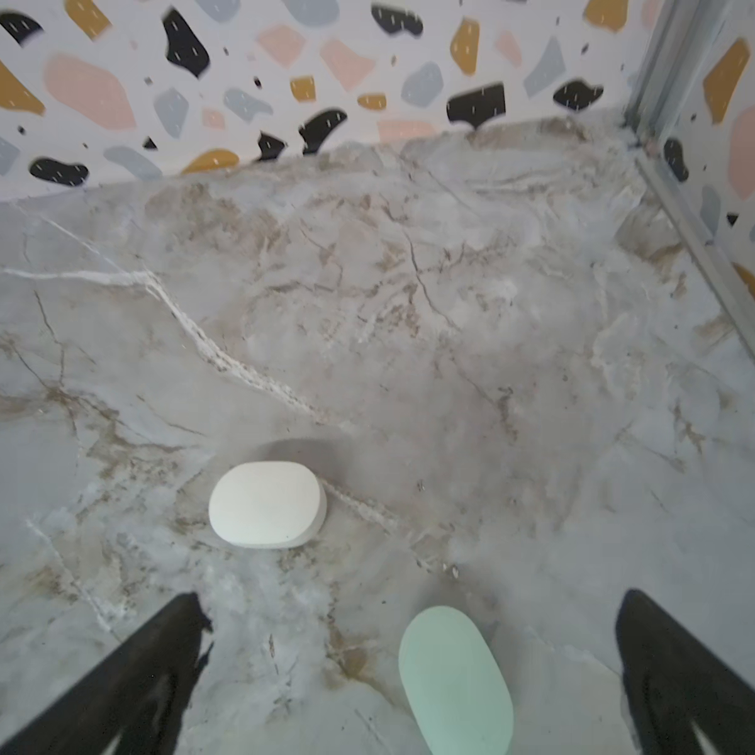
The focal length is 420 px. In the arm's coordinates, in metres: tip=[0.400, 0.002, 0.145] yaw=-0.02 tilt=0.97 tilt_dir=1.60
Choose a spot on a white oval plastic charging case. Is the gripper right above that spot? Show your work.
White oval plastic charging case: pixel (267, 499)
Spot straight below the gripper: (426, 617)
Error right in the image ~ -0.083 m
Error up in the image ~ 0.052 m
Image right, in the arm's axes = (cos(yaw), sin(yaw)) = (cos(-0.02), sin(-0.02)) = (1.000, -0.020)
Image up, in the arm's axes = (-sin(yaw), cos(yaw)) = (0.020, 1.000)
Move = error right * image right + error up * image up = -0.083 * (1.000, -0.020) + 0.052 * (0.020, 1.000) = (-0.082, 0.054) m
New position = tip + move = (0.400, 0.002) + (-0.082, 0.054) = (0.318, 0.056) m
Distance to move = sqrt((-0.082)**2 + 0.054**2) = 0.098 m
Lined up (within 0.02 m)? 0.098 >= 0.02, so no
